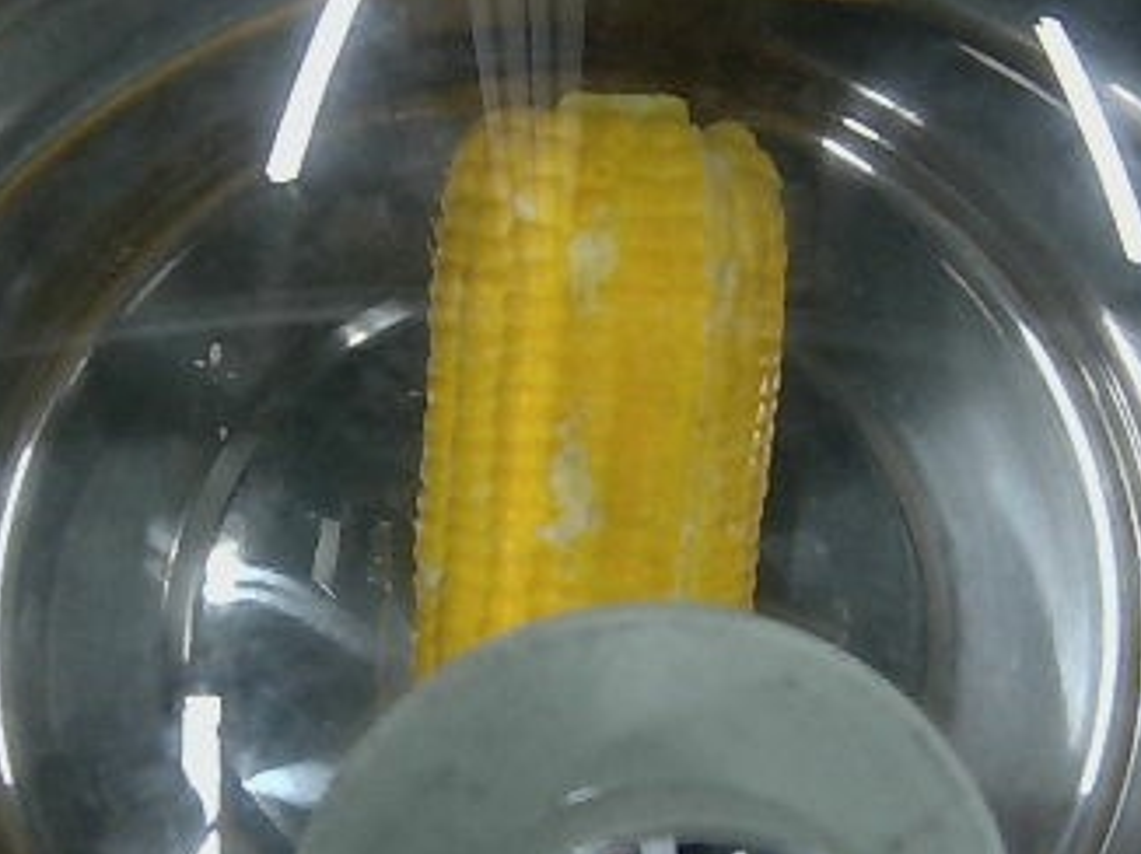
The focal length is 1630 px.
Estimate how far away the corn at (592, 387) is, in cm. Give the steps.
Actual span ≈ 4.9 cm
Endpoints: (430, 378), (776, 399)
Apparent span = √((776 − 430)² + (399 − 378)²) = 347 px
Depth = focal length × actual span ÷ apparent span = 1630 × 4.9 ÷ 347 = 23.0 cm
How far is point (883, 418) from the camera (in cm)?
27.4
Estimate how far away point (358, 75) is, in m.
0.205
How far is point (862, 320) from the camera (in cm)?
26.4
